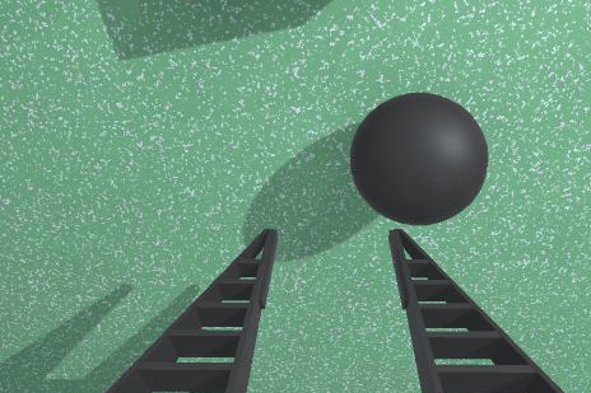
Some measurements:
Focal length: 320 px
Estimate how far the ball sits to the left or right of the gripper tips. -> right: 3.5 cm
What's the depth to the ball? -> 12.7 cm
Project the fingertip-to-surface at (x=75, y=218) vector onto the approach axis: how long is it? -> 7.5 cm
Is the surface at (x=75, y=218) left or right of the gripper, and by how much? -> left: 17.3 cm
